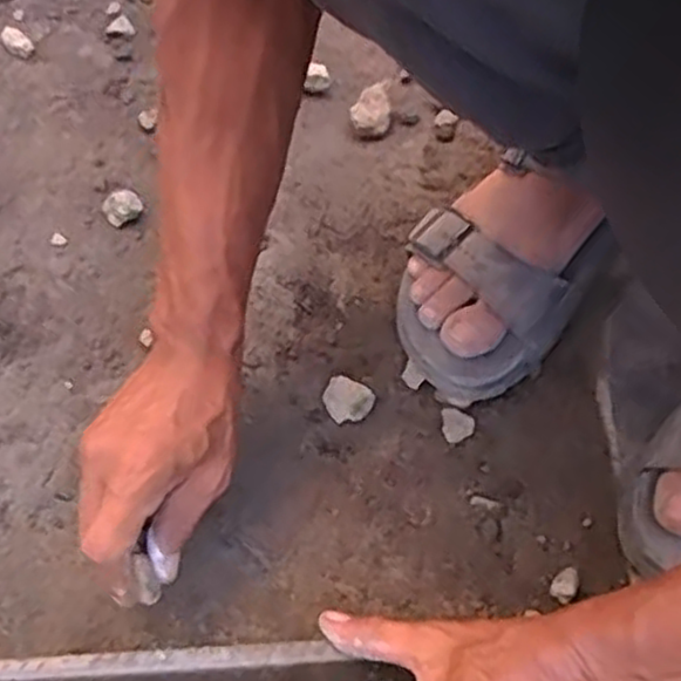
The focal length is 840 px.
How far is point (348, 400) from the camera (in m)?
0.527
